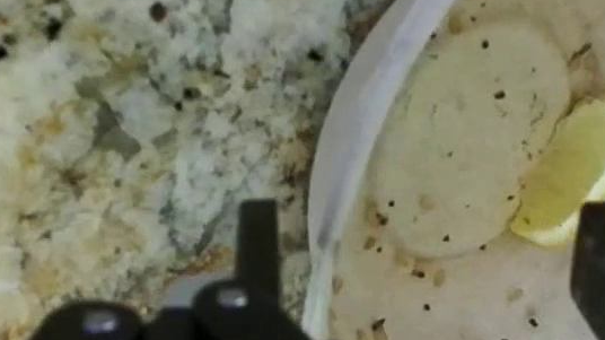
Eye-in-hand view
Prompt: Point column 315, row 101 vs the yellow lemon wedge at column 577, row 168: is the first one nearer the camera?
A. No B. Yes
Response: B

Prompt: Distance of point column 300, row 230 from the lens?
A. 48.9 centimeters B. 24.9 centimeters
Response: B

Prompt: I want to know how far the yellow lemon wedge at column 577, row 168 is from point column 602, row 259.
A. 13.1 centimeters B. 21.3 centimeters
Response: A

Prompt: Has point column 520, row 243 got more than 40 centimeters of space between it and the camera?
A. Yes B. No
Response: B

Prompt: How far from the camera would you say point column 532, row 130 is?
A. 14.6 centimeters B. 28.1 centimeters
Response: B

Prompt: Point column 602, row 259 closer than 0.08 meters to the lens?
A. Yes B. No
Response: B

